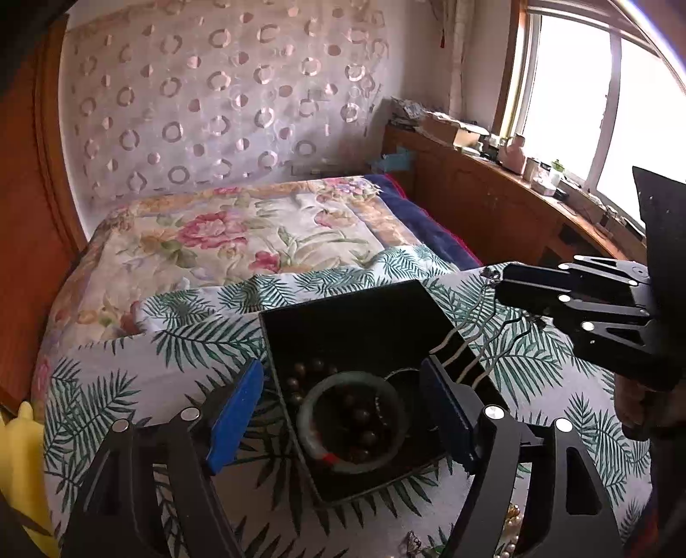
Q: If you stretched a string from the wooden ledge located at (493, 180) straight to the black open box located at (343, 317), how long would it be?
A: approx. 55.3 in
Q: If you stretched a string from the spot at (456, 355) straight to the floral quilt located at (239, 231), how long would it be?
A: approx. 32.9 in
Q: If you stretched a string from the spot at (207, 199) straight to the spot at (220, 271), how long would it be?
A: approx. 21.4 in
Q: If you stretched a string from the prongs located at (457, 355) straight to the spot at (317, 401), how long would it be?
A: approx. 4.1 in
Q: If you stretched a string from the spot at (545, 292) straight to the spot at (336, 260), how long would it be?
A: approx. 26.2 in
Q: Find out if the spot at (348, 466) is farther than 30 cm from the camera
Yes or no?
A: no
